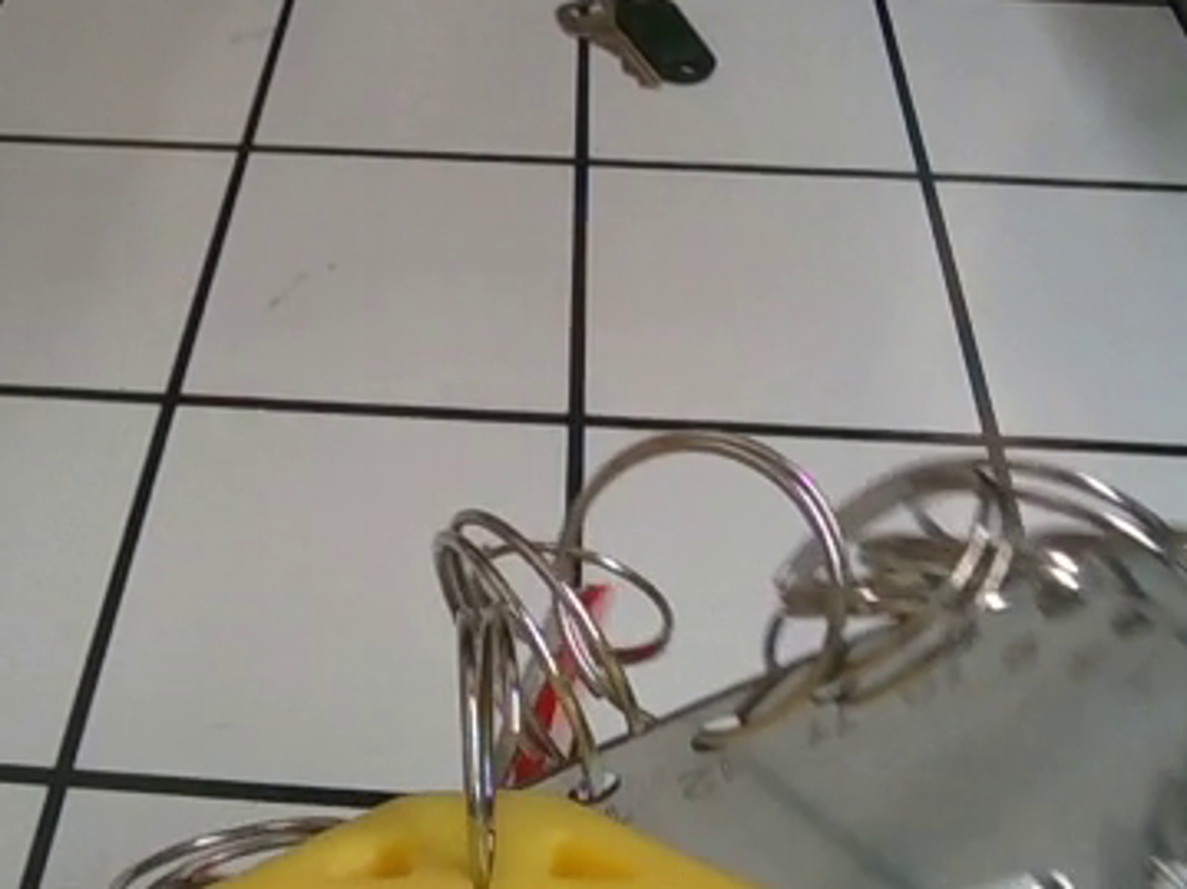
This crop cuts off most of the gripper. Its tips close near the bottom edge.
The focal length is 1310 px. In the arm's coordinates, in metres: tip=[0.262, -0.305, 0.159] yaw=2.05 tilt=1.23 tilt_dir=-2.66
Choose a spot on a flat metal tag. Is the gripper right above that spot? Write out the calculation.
Flat metal tag: pixel (967, 745)
Spot straight below the gripper: below the image
Gap right in the image ≈ 0.040 m
Gap up in the image ≈ 0.013 m
Image right, in the arm's axes = (cos(yaw), sin(yaw)) = (cos(2.05), sin(2.05)) = (-0.461, 0.887)
Image up, in the arm's axes = (-sin(yaw), cos(yaw)) = (-0.887, -0.461)
Move = gap right * image right + gap up * image up = 0.040 * (-0.461, 0.887) + 0.013 * (-0.887, -0.461) = (-0.030, 0.029) m
Goal = tip + move = (0.262, -0.305) + (-0.030, 0.029) = (0.232, -0.276) m
Length of the move = sqrt((-0.030)^2 + 0.029^2) = 0.042 m
Lined up (within 0.02 m)? 0.042 >= 0.02, so no
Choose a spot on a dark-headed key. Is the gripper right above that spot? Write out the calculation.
Dark-headed key: pixel (643, 34)
Spot straight below the gripper: below the image
Gap right in the image ≈ 0.054 m
Gap up in the image ≈ 0.337 m
Image right, in the arm's axes = (cos(yaw), sin(yaw)) = (cos(2.05), sin(2.05)) = (-0.461, 0.887)
Image up, in the arm's axes = (-sin(yaw), cos(yaw)) = (-0.887, -0.461)
Move = gap right * image right + gap up * image up = 0.054 * (-0.461, 0.887) + 0.337 * (-0.887, -0.461) = (-0.324, -0.107) m
Goal = tip + move = (0.262, -0.305) + (-0.324, -0.107) = (-0.062, -0.412) m
Length of the move = sqrt((-0.324)^2 + (-0.107)^2) = 0.341 m
Lined up (within 0.02 m)? 0.341 >= 0.02, so no
